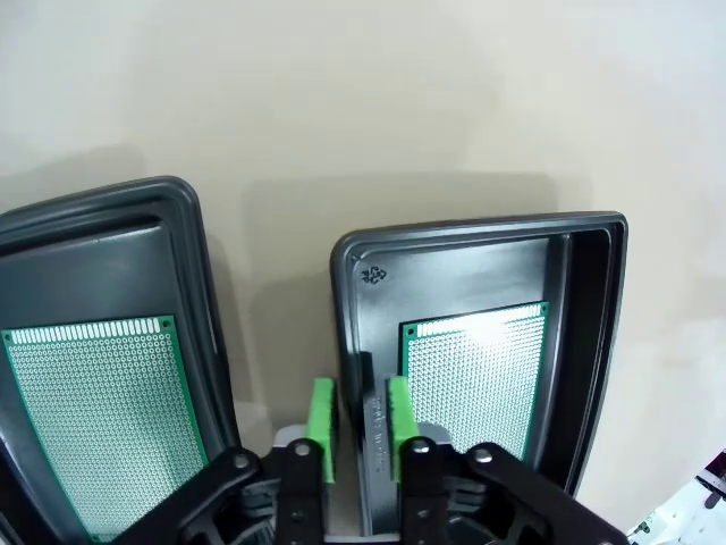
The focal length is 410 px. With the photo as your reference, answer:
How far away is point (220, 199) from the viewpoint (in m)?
0.136

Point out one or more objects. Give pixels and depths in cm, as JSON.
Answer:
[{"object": "BCB", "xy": [473, 380], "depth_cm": 17.2}]

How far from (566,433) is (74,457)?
0.238 m

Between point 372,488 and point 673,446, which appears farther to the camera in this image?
point 673,446

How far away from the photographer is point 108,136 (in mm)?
118

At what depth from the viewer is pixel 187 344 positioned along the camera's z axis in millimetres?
142

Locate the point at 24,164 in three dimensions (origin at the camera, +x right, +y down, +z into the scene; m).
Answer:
(-0.125, -0.042, 0.108)

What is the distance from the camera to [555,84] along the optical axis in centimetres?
16.7

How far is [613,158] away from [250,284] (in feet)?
0.642

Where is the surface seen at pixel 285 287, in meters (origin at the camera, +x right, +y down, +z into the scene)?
(-0.030, 0.004, 0.152)

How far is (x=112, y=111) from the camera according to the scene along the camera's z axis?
0.381ft

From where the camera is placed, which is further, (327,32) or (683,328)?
(683,328)

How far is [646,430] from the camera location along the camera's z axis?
27.4cm

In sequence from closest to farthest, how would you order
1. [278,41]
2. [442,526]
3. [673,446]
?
[442,526] < [278,41] < [673,446]

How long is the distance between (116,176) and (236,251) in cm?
5.3

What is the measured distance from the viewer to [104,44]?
0.108 metres

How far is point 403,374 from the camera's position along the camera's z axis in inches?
6.33

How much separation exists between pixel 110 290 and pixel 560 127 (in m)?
0.207
